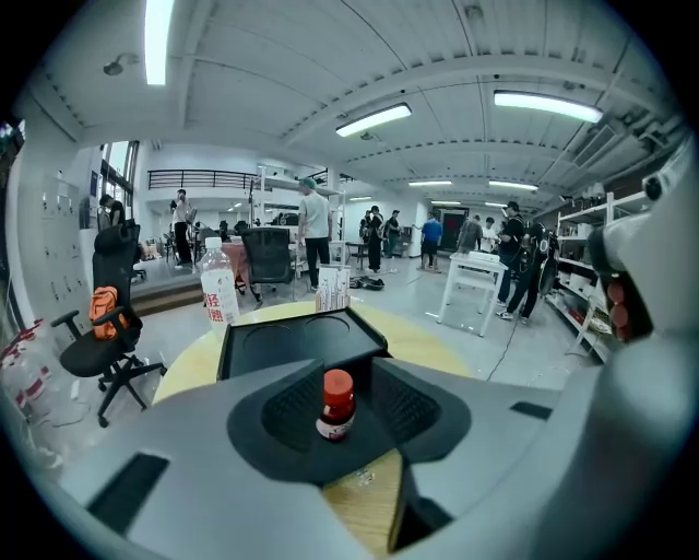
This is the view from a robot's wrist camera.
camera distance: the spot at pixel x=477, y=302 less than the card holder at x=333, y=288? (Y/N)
N
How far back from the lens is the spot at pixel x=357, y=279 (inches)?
111.9 inches
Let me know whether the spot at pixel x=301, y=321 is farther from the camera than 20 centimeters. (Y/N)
Y
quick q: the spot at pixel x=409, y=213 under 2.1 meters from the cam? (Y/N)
N
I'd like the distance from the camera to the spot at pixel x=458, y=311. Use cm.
204.1 centimeters
